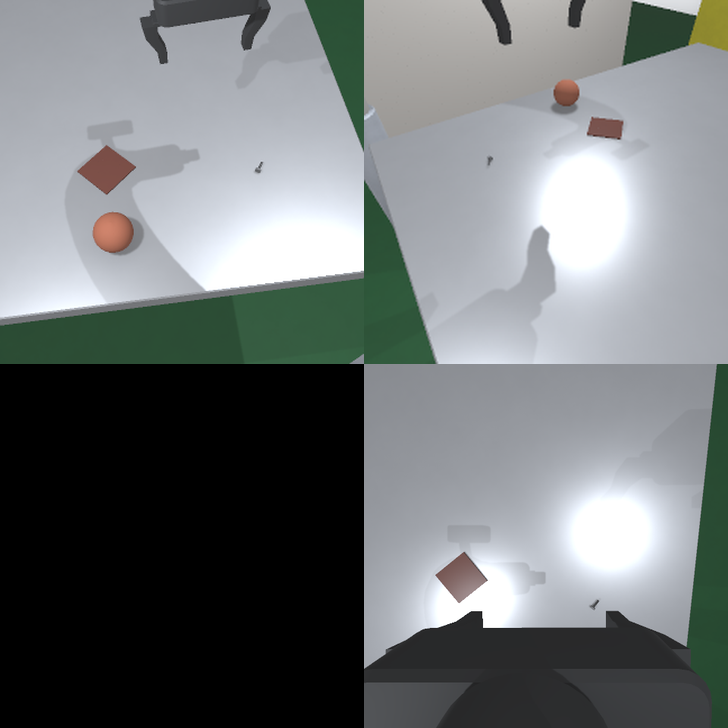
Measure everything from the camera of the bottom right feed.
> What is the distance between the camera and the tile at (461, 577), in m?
Maybe 0.374m.
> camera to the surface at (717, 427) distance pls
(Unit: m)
Roughly 1.169m.
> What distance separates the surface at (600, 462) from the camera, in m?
0.355m, roughly.
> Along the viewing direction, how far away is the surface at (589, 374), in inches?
It's roughly 13.7in from the lens.
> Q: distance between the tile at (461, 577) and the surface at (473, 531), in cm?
Roughly 8.4cm.
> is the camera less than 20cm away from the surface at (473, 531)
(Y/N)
N
